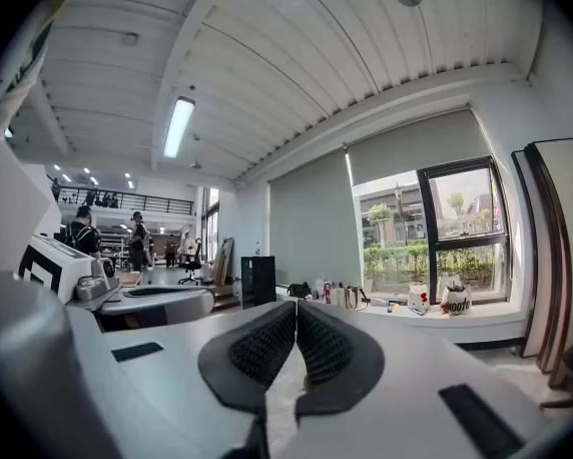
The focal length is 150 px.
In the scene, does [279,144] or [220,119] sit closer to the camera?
[220,119]

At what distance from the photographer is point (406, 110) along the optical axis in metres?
1.24

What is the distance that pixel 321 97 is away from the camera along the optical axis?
1602 mm

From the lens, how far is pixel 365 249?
1.97 m

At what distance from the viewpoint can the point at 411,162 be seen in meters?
1.44

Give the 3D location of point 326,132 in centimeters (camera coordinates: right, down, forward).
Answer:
(58.8, -147.4, 202.5)

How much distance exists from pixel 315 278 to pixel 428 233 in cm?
177.8

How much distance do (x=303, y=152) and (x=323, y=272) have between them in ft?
6.82

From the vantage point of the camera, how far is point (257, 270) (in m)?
2.36

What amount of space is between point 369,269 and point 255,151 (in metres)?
2.94

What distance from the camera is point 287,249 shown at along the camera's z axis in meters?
2.94

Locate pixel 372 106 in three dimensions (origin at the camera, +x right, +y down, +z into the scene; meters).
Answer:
(1.087, -1.594, 1.460)

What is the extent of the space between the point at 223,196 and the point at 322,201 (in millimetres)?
3863

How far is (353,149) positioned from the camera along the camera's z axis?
6.609ft

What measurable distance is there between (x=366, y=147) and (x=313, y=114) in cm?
92.7

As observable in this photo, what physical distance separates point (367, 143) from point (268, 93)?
151.6 cm

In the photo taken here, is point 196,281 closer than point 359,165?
No

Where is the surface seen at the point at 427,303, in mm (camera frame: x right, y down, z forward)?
(1576, 849, 1220)

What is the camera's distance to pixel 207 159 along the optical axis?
9.760 feet

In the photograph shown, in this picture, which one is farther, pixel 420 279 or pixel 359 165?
pixel 359 165

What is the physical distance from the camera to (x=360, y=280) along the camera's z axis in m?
1.93

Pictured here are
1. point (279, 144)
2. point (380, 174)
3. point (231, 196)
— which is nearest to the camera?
point (380, 174)

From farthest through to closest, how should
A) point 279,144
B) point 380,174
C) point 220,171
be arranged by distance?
1. point 220,171
2. point 279,144
3. point 380,174
